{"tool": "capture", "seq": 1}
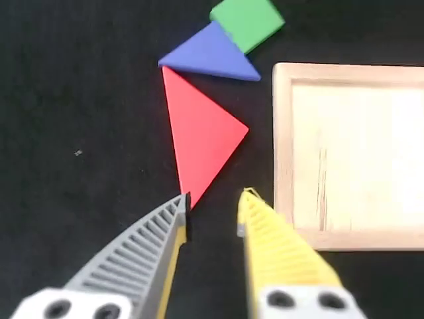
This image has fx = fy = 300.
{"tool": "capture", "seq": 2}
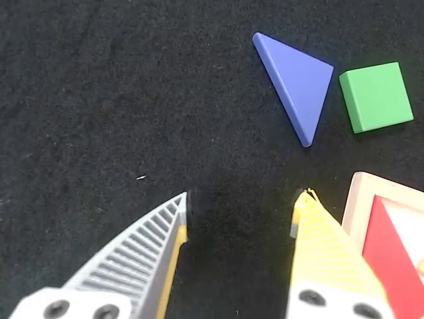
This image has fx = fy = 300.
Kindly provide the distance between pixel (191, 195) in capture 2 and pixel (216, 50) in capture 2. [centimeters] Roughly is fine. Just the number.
8
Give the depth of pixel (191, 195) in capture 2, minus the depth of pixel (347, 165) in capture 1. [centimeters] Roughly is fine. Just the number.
-5
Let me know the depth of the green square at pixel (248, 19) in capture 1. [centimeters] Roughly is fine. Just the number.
19
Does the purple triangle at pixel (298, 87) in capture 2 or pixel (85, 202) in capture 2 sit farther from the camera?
purple triangle at pixel (298, 87) in capture 2
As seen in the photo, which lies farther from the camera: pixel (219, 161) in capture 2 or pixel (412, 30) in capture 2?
pixel (412, 30) in capture 2
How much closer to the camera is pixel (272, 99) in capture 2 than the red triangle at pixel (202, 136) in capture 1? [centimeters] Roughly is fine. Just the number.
3
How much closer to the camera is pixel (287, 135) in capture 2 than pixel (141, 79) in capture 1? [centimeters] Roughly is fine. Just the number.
3
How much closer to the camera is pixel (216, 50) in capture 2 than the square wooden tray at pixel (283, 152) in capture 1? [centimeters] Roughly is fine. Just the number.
4
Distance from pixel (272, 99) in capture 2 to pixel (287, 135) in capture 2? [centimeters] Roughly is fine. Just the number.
2
